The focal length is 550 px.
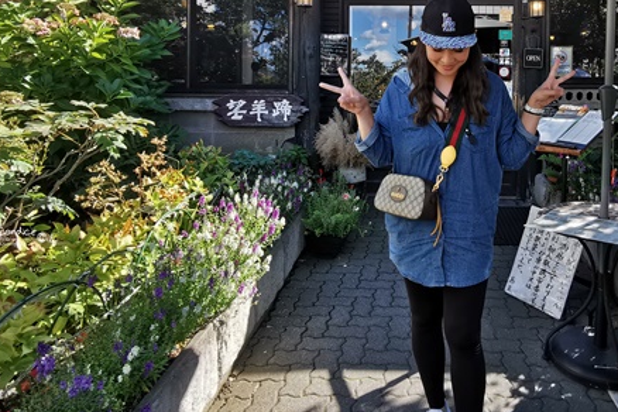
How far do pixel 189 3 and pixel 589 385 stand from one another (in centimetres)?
652

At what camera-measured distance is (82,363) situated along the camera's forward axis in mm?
2358

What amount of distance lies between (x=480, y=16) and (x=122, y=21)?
14.9 feet

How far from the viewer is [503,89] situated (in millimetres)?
2092

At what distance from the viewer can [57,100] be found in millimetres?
5701

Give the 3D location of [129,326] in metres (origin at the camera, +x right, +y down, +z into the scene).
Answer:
(-0.74, 0.50, 2.60)

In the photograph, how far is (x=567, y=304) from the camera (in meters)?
3.92

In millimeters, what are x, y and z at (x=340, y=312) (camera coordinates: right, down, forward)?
(254, 761, 4116)

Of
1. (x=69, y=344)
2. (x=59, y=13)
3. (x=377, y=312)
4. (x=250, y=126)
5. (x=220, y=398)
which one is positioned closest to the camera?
(x=69, y=344)

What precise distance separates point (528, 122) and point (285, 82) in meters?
5.53

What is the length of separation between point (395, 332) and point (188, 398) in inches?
58.5

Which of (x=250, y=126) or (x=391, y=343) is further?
(x=250, y=126)

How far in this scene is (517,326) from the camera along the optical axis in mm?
3674

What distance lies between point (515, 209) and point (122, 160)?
169 inches

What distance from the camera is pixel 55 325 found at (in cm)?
268

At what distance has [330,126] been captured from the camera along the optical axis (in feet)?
22.2

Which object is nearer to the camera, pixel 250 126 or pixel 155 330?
pixel 155 330

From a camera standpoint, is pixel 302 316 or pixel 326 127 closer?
pixel 302 316

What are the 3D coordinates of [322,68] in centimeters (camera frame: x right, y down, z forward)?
(19, -188, 739)

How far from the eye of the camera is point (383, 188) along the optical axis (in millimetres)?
2142

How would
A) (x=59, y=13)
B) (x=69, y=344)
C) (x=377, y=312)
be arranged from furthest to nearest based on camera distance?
(x=59, y=13) → (x=377, y=312) → (x=69, y=344)

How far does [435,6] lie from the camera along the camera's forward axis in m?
1.93

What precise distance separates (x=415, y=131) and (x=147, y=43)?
5352 mm
